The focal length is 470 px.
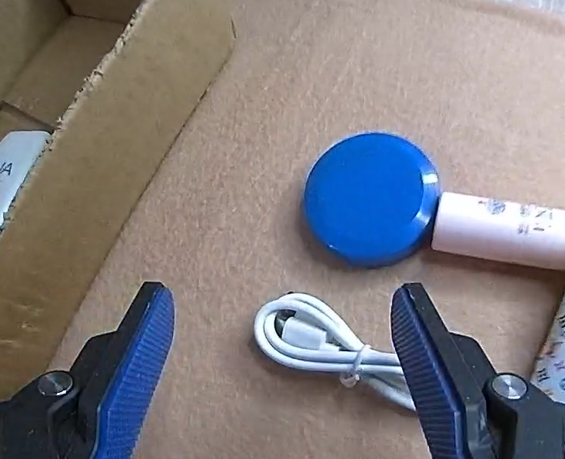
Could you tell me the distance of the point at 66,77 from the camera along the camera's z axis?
26.1cm

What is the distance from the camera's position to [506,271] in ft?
0.516

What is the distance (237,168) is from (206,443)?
0.381ft

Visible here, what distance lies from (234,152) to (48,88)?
146 millimetres

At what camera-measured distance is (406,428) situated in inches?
5.91

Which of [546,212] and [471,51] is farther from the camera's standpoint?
[471,51]

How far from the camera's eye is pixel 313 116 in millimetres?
204

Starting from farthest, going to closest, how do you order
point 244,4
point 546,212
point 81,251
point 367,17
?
1. point 244,4
2. point 367,17
3. point 81,251
4. point 546,212

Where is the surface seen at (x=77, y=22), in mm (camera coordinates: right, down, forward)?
(-143, -139, 282)

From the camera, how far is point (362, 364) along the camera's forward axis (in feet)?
0.488

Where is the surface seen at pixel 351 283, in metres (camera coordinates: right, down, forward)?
(0.025, 0.020, 0.174)

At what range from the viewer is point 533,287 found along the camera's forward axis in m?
0.152

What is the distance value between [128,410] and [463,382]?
6.3 centimetres

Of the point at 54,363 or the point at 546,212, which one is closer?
the point at 546,212

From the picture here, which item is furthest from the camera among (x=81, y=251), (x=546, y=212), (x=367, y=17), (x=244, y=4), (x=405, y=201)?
(x=244, y=4)

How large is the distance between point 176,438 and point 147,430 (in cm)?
1.3

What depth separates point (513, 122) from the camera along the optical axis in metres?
0.175

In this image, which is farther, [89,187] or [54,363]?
[54,363]

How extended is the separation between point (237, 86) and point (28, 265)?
0.420 ft

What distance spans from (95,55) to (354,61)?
0.520ft

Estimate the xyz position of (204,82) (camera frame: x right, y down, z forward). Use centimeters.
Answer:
(-3.7, -7.0, 21.7)

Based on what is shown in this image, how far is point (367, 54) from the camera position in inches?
8.18

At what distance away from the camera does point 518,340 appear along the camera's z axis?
0.486 feet
